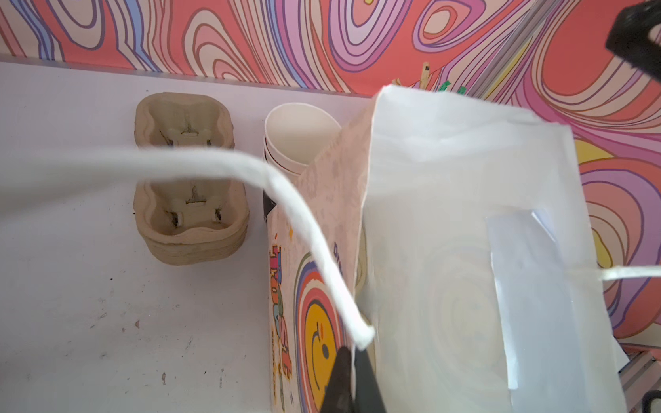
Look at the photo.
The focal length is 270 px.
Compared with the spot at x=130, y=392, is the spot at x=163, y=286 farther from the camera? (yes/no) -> Yes
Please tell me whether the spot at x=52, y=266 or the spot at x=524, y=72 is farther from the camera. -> The spot at x=524, y=72
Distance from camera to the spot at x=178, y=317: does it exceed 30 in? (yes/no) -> No
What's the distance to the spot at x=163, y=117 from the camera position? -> 14.8 in
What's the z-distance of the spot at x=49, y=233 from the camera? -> 13.1 in
